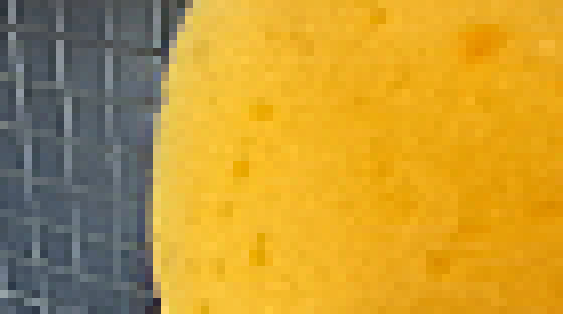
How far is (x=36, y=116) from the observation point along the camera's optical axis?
75.2cm

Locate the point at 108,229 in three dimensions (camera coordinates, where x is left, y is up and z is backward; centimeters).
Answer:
(18.0, -7.8, -76.6)

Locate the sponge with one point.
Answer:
(558, 229)

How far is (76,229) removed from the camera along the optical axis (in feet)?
2.57

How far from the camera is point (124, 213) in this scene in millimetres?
750

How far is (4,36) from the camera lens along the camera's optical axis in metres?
0.73

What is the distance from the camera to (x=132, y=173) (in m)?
0.73

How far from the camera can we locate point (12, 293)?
85.5 centimetres

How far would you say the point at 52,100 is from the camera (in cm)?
73.7

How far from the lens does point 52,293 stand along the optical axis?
83.0 centimetres

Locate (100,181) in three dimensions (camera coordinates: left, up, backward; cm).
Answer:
(18.2, -2.7, -74.8)
